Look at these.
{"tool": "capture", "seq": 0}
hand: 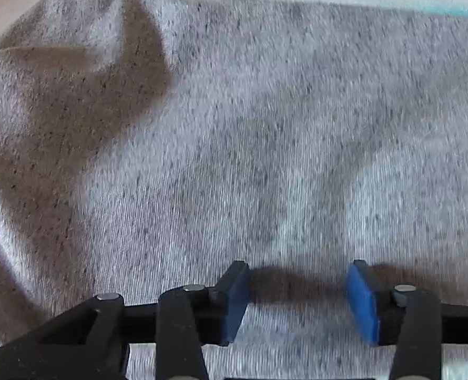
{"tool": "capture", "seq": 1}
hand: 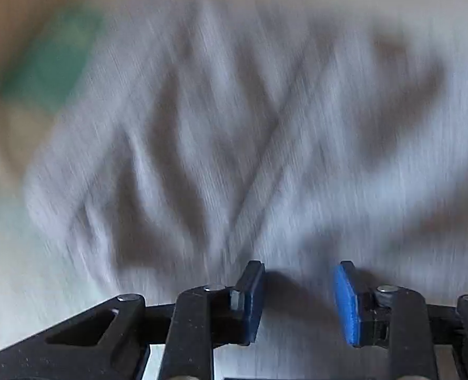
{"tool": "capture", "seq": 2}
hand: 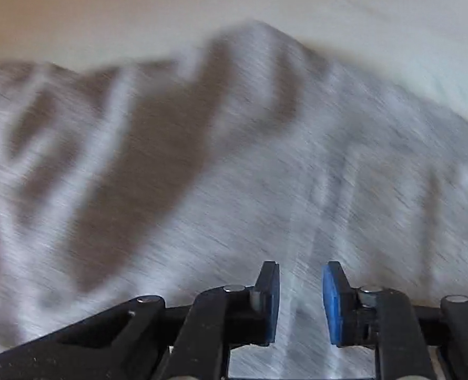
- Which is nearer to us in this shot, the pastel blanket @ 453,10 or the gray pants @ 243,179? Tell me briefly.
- Should be the gray pants.
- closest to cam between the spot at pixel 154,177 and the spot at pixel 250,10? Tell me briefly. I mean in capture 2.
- The spot at pixel 154,177.
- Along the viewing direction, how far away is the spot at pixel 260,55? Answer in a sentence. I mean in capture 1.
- It's roughly 21.1 cm from the lens.
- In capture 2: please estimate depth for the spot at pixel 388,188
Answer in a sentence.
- That's 18.8 cm.
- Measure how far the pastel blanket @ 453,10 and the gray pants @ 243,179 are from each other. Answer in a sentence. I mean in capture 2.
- It's about 22.5 cm.
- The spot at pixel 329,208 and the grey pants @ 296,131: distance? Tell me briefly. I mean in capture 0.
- Approximately 3.7 cm.
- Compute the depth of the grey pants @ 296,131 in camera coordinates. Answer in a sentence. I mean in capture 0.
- That's 16.5 cm.
